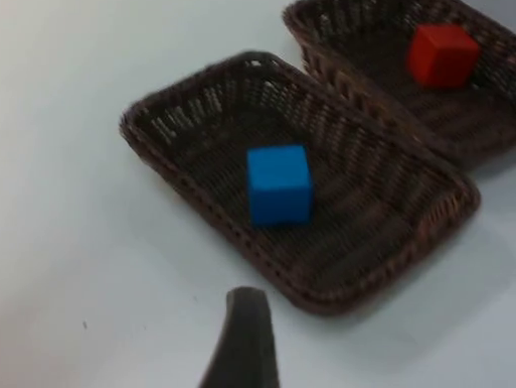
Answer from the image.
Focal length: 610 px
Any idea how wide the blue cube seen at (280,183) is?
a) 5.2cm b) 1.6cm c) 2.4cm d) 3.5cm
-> a) 5.2cm
